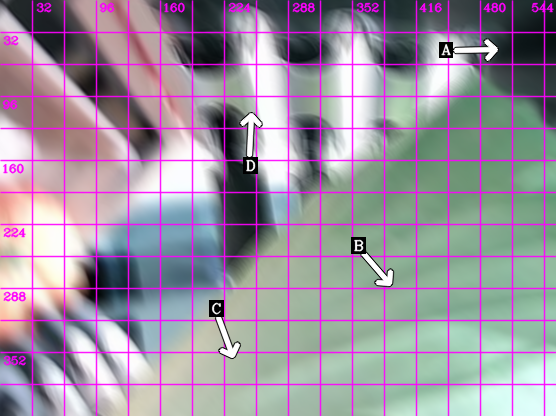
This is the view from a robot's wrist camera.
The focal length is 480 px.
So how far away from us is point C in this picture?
9.0cm

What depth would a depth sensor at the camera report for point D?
14.7cm

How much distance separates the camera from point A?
6.4cm

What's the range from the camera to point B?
8.9cm

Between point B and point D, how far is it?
7.7cm

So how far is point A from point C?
6.7cm

